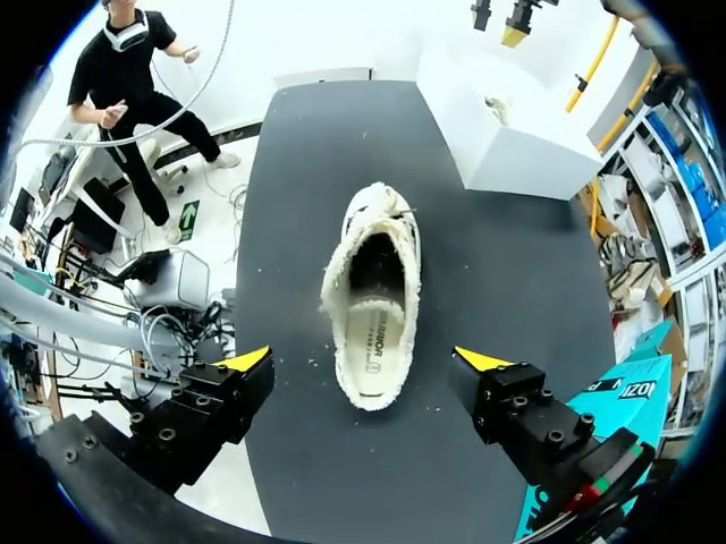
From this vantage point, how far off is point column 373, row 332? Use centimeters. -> 25.3 centimeters.
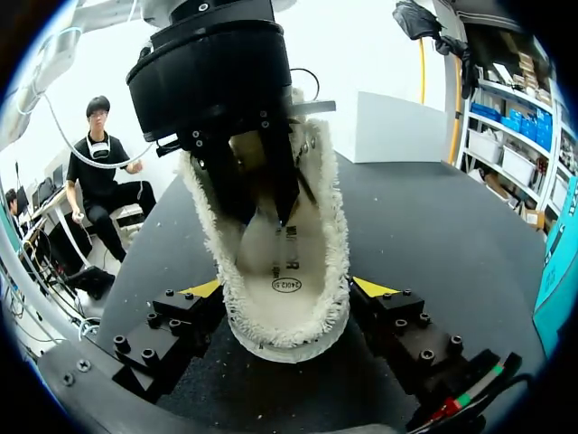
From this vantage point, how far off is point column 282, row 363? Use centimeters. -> 8.7 centimeters.
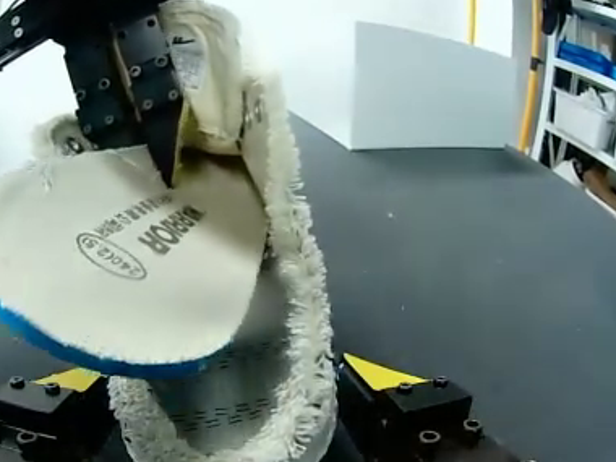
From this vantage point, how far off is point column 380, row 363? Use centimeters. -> 14.1 centimeters.
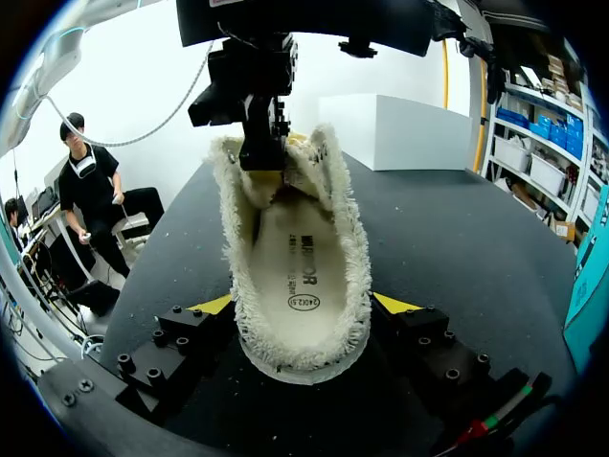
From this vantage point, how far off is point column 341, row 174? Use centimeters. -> 11.5 centimeters.
